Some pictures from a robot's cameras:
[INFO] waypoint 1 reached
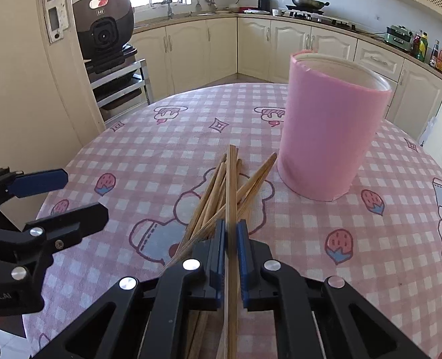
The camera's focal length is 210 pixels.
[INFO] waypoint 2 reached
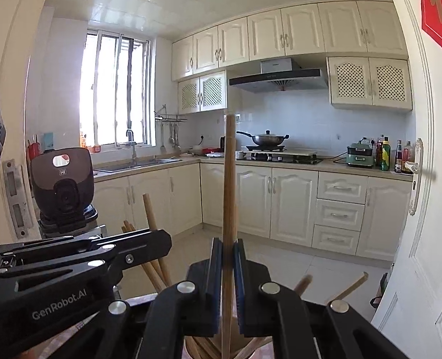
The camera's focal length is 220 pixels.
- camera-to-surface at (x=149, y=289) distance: 137.0 cm
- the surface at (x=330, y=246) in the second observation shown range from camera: 162.8 cm
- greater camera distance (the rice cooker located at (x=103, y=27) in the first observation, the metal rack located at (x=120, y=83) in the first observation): The metal rack
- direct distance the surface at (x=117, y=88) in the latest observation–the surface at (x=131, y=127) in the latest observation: 48.0 cm
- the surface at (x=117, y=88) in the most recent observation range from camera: 208.5 cm
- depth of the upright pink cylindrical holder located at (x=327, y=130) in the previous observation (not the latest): 12.0 cm
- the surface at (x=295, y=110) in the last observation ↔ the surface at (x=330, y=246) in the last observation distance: 137.4 cm
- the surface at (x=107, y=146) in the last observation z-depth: 205.8 cm
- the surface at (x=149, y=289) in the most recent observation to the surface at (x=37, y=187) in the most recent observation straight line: 108.2 cm
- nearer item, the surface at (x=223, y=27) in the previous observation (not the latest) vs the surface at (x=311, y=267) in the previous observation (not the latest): The surface at (x=311, y=267) in the previous observation (not the latest)
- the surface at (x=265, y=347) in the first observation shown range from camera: 9.5 cm
